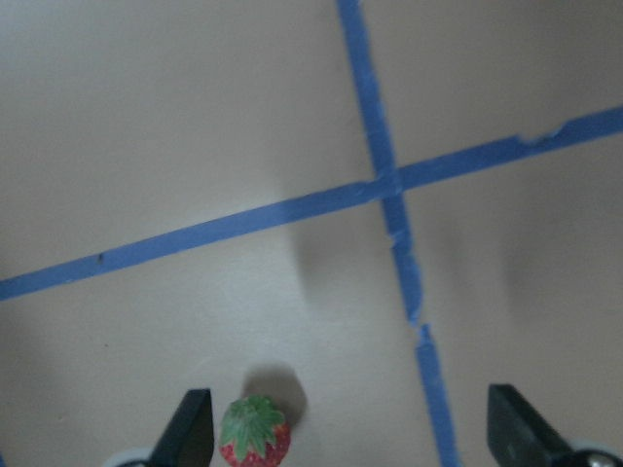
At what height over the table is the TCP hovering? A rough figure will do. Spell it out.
four centimetres
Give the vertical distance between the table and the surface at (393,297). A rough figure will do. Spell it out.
zero centimetres
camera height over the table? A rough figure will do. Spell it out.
nineteen centimetres
